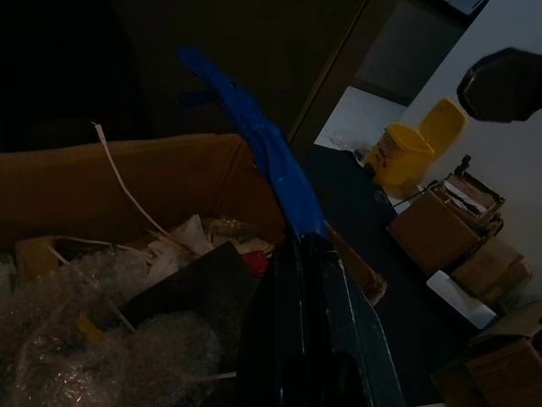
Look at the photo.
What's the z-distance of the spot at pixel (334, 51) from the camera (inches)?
~22.7in.
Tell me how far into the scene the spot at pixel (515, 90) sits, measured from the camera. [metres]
~0.151m.
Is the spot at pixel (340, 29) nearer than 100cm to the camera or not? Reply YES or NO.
YES.
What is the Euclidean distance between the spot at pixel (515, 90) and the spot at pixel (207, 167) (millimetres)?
~409mm.
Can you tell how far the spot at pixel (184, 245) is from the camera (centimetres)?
~41.9cm.
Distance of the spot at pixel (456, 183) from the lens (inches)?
~50.5in.
